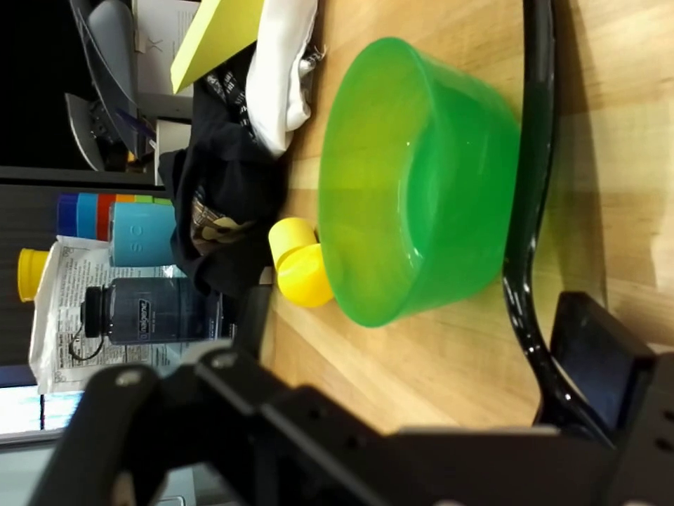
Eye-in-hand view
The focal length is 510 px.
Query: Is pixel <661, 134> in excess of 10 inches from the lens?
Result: no
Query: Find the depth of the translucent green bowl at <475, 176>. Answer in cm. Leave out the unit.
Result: 17.5
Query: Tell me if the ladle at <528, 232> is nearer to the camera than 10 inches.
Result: yes
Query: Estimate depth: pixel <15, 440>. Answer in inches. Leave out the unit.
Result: 128.5
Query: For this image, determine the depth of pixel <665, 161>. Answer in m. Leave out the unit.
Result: 0.148
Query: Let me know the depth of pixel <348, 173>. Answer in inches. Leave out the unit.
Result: 10.7
